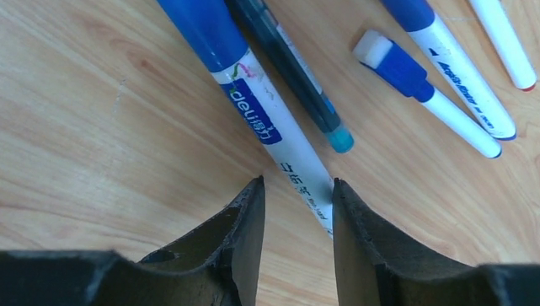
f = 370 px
### Which of these two is further from the camera: the point at <385, 62>, the blue pen cap located at <190, 7>?
The point at <385, 62>

### Which of these two is further from the camera: the point at <531, 191>, the point at <376, 115>?
The point at <531, 191>

### Which of these two is further from the camera: the point at <526, 4>, the point at <328, 289>?
The point at <328, 289>

### Estimate the camera's range to the point at <301, 146>.
Around 13.3 cm

